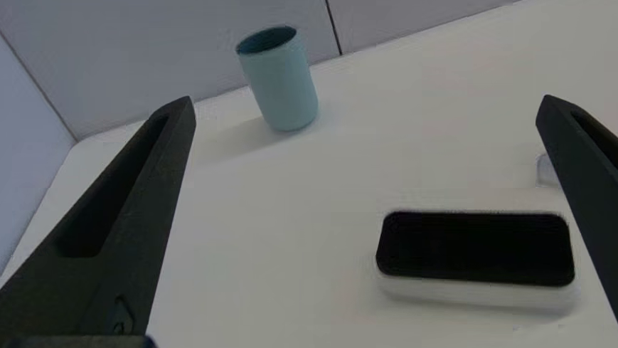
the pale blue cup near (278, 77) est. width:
6.8 centimeters
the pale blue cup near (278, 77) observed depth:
49.5 centimeters
